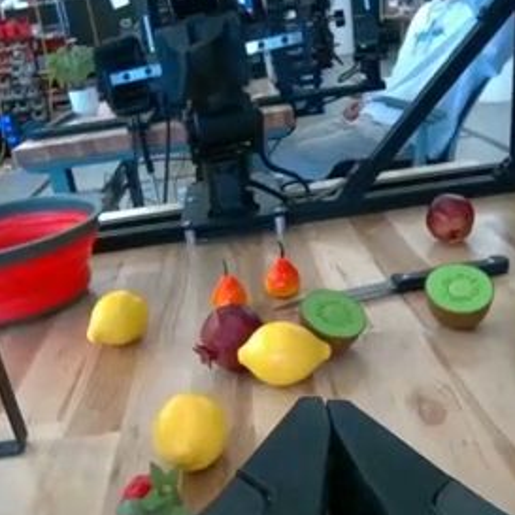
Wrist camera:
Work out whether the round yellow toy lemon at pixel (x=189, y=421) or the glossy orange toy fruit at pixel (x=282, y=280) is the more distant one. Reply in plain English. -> Looking at the round yellow toy lemon at pixel (x=189, y=421) and the glossy orange toy fruit at pixel (x=282, y=280), the one further back is the glossy orange toy fruit.
